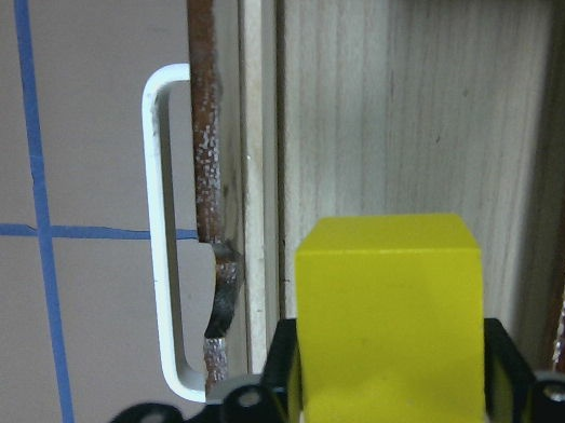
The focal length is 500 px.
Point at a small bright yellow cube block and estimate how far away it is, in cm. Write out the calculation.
Pixel: (390, 285)
Edge pixels: (298, 322), (482, 317)
Span in the image = √((482 - 298)² + (322 - 317)²) = 184 px
True span ≈ 4.8 cm
Depth = focal length · true span / span in the image = 500 · 4.8 / 184 = 13.0 cm
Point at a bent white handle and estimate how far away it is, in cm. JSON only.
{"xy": [186, 382], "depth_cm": 24.9}
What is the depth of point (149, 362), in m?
0.417
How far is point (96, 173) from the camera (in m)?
0.378
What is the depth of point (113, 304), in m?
0.404
